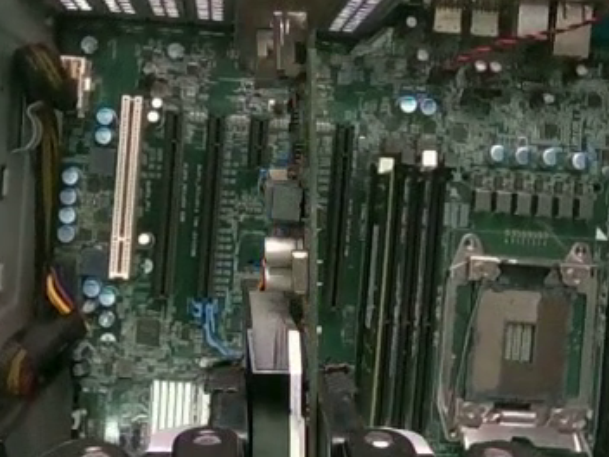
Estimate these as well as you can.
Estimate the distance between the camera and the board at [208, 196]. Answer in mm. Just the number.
318

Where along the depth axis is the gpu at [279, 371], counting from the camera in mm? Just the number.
142

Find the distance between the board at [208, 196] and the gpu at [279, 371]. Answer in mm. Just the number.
186

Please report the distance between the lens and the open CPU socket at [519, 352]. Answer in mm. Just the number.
351

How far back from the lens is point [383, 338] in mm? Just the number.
338

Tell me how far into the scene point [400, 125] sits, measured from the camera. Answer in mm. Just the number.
336

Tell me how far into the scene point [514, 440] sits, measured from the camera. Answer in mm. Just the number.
341

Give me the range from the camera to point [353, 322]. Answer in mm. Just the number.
340

